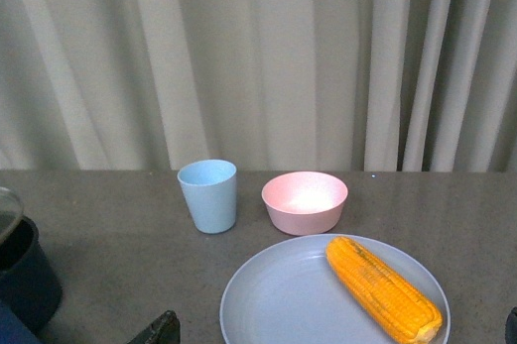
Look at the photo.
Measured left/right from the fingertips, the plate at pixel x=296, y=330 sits 0.8 inches to the left.
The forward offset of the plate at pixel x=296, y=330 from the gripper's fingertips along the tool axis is 8.5 inches.
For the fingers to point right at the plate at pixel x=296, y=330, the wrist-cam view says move down.
